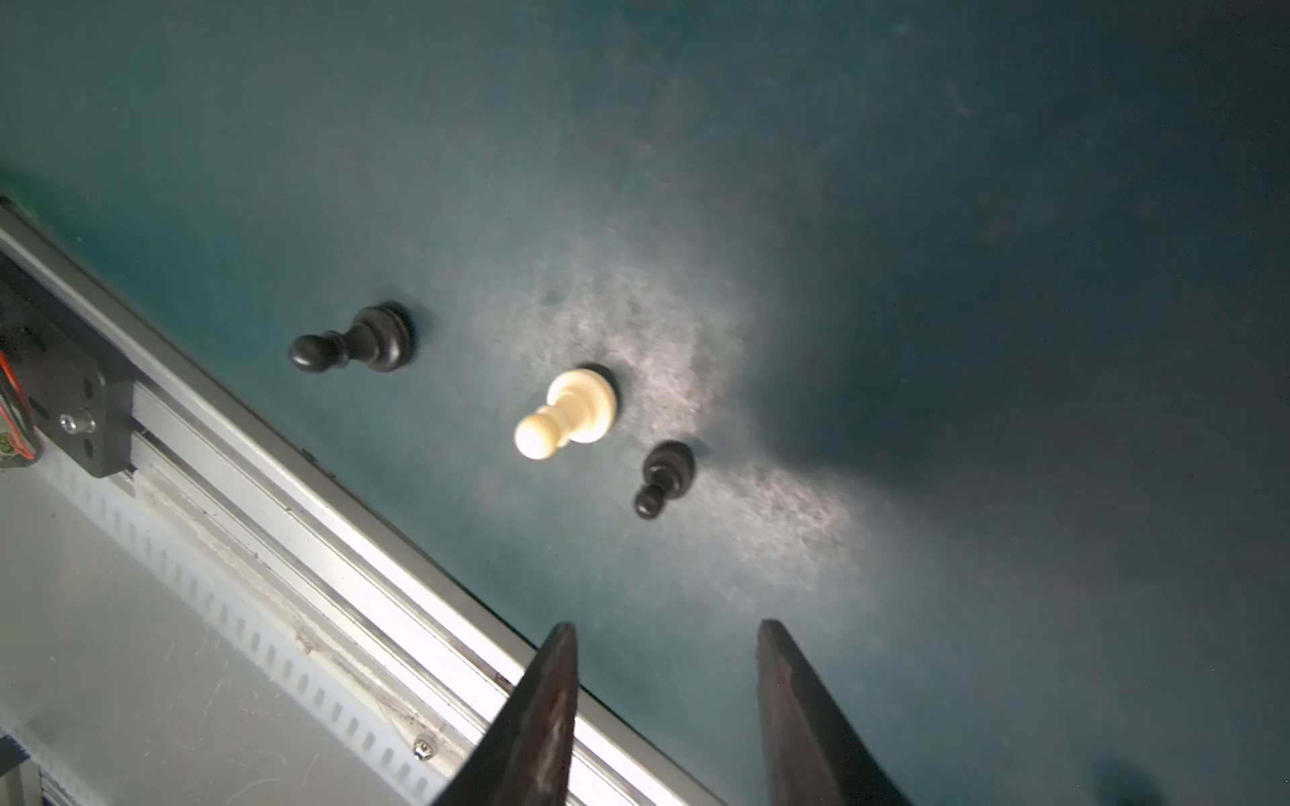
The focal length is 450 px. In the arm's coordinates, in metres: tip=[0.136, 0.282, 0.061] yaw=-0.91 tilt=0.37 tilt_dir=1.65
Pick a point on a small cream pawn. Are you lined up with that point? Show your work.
Small cream pawn: at (580, 410)
Spot straight below the gripper: (706, 524)
Error right in the image ≈ -0.037 m
Error up in the image ≈ 0.036 m
Image right, in the arm's axes = (cos(yaw), sin(yaw)) = (cos(-0.91), sin(-0.91)) = (0.614, -0.790)
Image up, in the arm's axes = (-sin(yaw), cos(yaw)) = (0.790, 0.614)
Move = error right * image right + error up * image up = -0.037 * (0.614, -0.790) + 0.036 * (0.790, 0.614) = (0.006, 0.051) m
New position = tip + move = (0.136, 0.282) + (0.006, 0.051) = (0.142, 0.333) m
Distance to move = sqrt(0.006^2 + 0.051^2) = 0.051 m
Lined up (within 0.02 m)? 0.051 >= 0.02, so no
